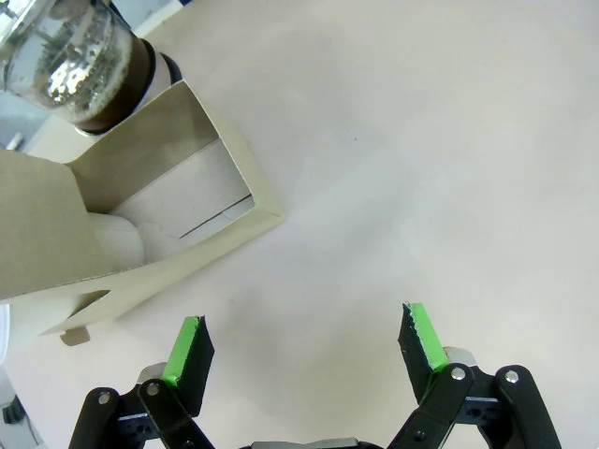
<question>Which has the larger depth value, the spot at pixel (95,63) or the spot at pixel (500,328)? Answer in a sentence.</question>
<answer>The spot at pixel (500,328) sits farther back.</answer>
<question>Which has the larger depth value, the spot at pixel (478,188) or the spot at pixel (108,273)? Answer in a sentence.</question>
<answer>The spot at pixel (478,188) sits farther back.</answer>
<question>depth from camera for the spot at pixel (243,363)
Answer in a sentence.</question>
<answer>It's roughly 9.5 in from the lens.</answer>
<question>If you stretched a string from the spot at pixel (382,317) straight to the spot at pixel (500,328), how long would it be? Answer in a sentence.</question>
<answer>It comes to 3.7 in.</answer>
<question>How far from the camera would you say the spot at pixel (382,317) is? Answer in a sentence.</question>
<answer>I'd estimate 9.1 in.</answer>
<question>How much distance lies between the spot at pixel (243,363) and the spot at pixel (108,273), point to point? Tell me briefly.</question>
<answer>Just about 5.1 in.</answer>
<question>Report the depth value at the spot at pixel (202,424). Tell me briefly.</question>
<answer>9.5 in from the camera.</answer>
